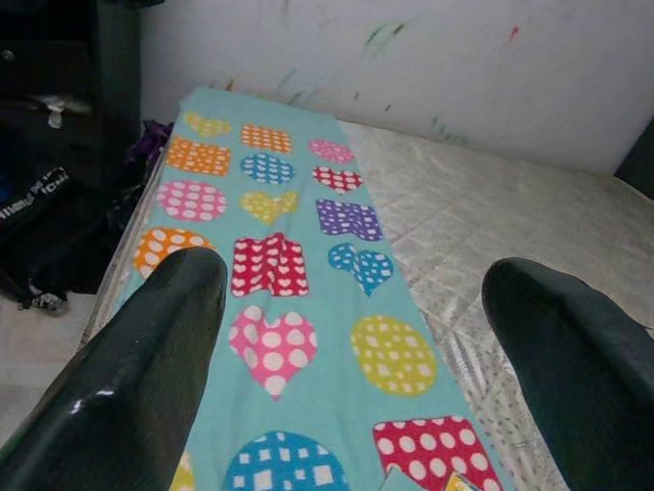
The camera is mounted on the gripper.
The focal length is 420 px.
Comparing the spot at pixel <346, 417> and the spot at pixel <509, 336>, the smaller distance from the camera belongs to the spot at pixel <509, 336>.
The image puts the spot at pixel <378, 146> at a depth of 125.1 cm.
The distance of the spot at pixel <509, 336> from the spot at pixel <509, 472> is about 49.0 cm.
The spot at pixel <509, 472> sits 48.4 cm from the camera.
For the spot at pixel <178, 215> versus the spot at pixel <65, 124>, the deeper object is the spot at pixel <65, 124>.
